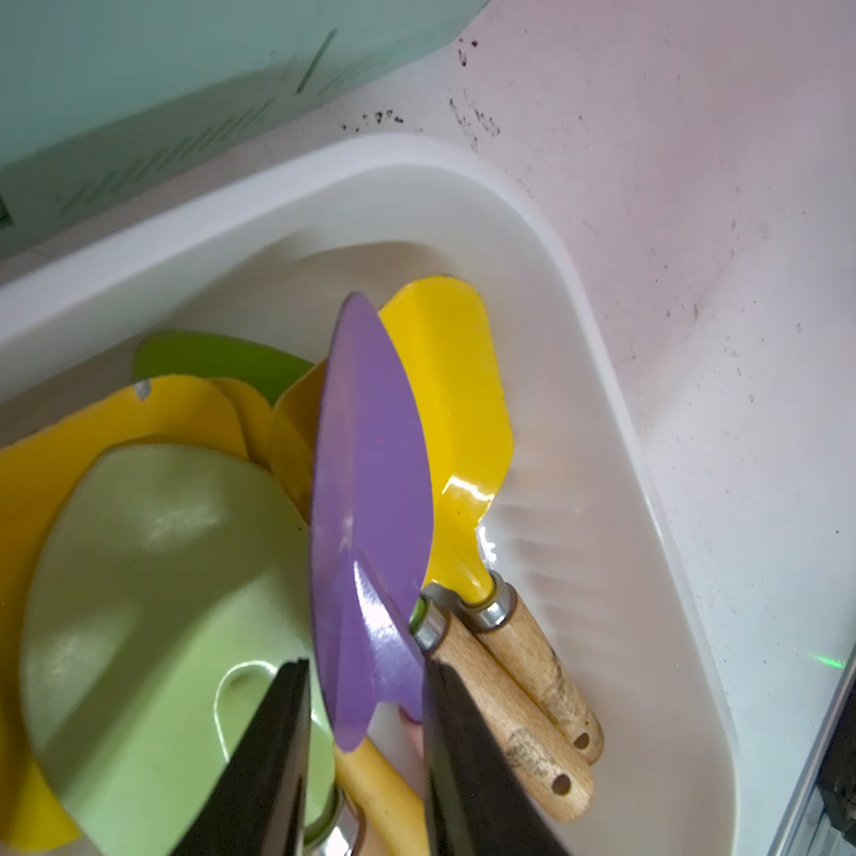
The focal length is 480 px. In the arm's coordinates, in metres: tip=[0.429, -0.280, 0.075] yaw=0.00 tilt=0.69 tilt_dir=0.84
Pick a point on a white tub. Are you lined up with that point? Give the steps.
White tub: at (586, 530)
Where the gripper would land if lowered straight down: (354, 683)
Gap right in the image ≈ 0.092 m
Gap up in the image ≈ 0.018 m
Image right, in the arm's axes = (cos(yaw), sin(yaw)) = (cos(0.00), sin(0.00)) = (1.000, 0.000)
Image up, in the arm's axes = (-sin(yaw), cos(yaw)) = (0.000, 1.000)
Move = gap right × image right + gap up × image up = 0.092 × (1.000, 0.000) + 0.018 × (0.000, 1.000) = (0.092, 0.018) m
New position = tip + move = (0.429, -0.280) + (0.092, 0.018) = (0.521, -0.262) m
Distance to move = √(0.092² + 0.018²) = 0.094 m
Lined up (within 0.02 m)? 0.094 ≥ 0.02, so no
